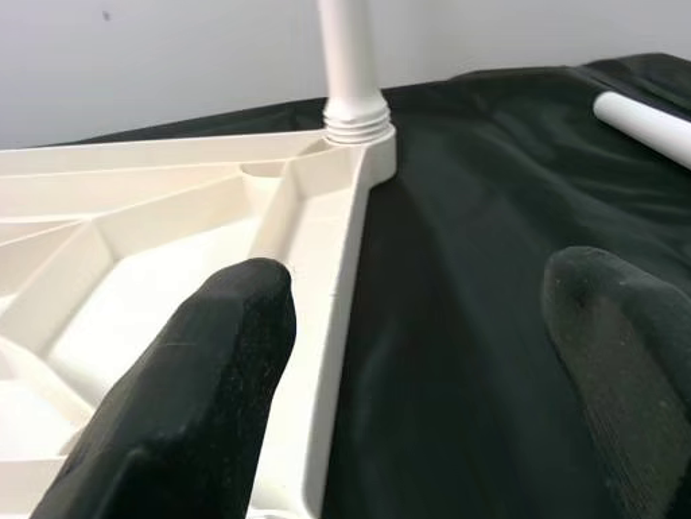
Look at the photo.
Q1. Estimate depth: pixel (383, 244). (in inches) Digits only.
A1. 13.4

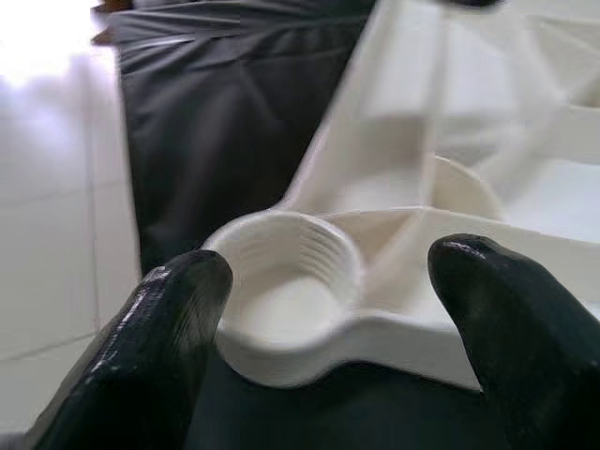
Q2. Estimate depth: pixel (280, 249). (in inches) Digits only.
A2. 5.7

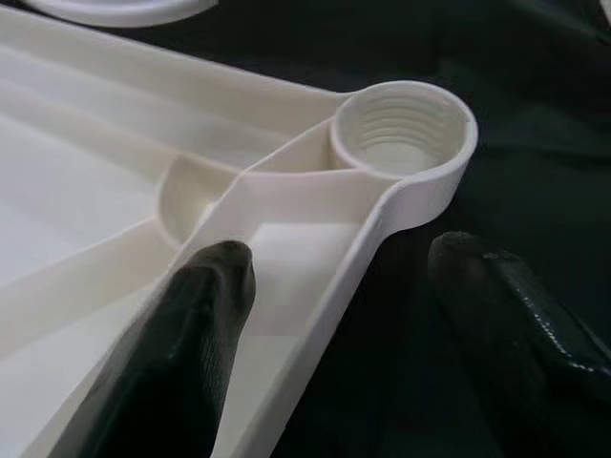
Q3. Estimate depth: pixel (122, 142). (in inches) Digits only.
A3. 7.4

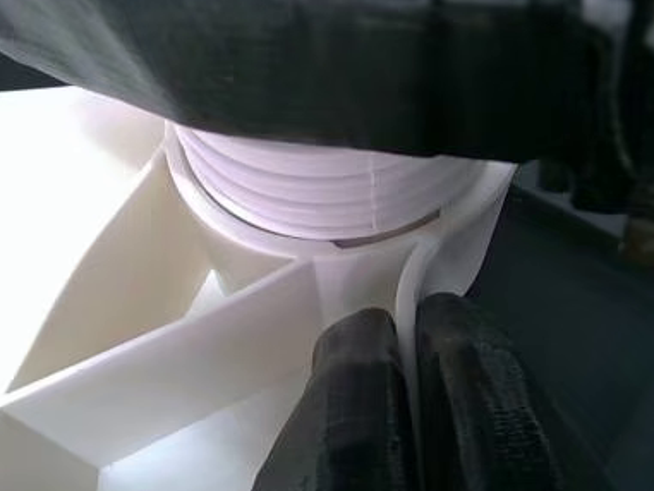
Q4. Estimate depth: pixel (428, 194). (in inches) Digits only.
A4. 3.8

